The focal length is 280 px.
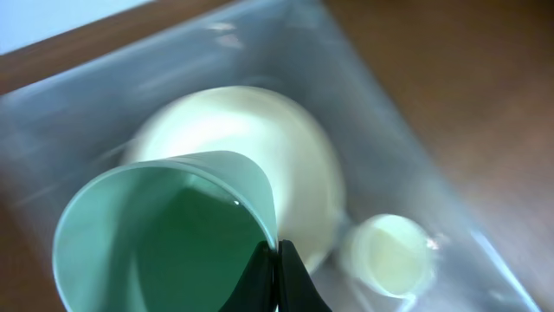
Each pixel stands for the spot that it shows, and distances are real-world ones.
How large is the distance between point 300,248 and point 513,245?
35.0cm

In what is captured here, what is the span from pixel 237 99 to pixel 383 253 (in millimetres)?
215

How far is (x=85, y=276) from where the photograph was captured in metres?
0.102

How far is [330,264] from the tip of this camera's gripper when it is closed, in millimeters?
274

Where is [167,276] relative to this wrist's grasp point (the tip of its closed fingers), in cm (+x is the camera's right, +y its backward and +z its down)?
(-5.1, -3.6, 2.3)

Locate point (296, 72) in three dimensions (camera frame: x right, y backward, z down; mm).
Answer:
(24, -367, -110)

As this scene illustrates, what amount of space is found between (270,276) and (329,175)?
235 millimetres

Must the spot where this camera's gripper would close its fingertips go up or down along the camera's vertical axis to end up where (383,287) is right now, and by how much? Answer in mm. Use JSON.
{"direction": "down", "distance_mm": 94}

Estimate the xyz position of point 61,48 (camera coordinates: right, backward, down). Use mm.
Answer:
(-265, -339, -131)

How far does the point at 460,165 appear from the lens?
1.408ft

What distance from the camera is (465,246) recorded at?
39.4cm

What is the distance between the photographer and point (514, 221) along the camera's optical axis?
0.425 meters

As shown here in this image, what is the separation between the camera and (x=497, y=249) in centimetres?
40.5

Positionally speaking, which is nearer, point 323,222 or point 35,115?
point 35,115

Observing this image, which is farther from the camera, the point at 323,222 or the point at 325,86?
the point at 325,86

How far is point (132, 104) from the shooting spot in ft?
0.865

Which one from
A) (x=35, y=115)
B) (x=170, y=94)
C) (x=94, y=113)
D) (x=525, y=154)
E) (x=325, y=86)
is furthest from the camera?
(x=525, y=154)

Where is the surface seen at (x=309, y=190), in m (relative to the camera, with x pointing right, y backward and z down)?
(0.035, -0.314, 0.037)

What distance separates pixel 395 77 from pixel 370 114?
0.282 feet

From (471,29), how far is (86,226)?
25.70 inches

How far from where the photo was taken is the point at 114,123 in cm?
27.2

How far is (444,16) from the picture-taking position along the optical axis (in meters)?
0.509

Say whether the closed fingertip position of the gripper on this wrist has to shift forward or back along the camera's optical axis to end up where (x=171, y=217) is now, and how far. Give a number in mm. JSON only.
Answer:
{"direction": "forward", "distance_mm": 55}

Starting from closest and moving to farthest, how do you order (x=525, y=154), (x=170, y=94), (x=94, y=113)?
(x=94, y=113)
(x=170, y=94)
(x=525, y=154)

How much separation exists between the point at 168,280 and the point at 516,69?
662mm

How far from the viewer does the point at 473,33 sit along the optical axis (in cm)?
51.5

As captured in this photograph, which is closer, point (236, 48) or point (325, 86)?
point (236, 48)
